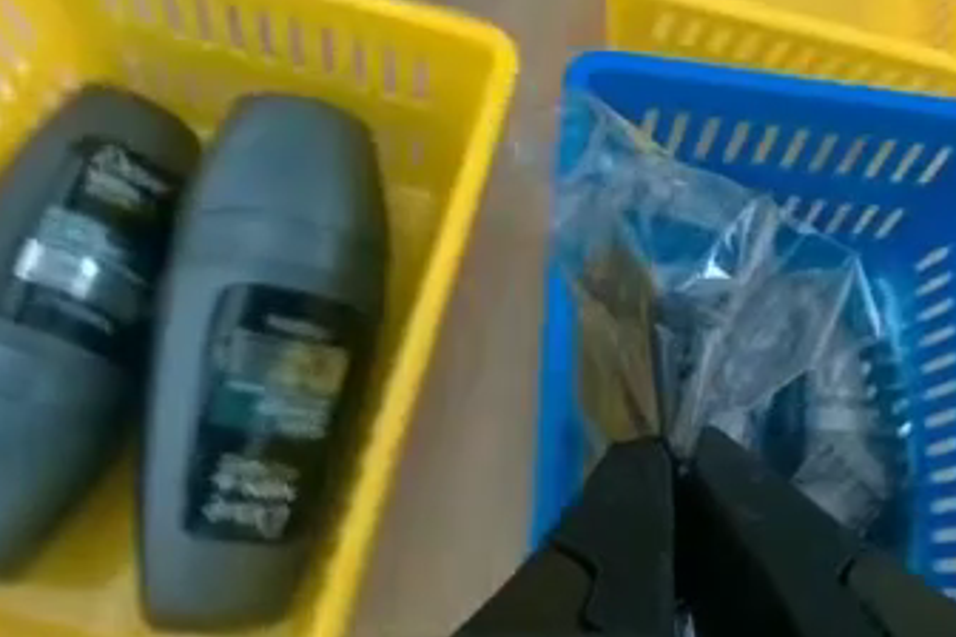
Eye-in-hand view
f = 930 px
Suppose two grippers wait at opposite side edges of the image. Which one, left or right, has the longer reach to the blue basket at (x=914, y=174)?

Left

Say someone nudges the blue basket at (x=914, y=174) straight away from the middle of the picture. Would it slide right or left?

Right

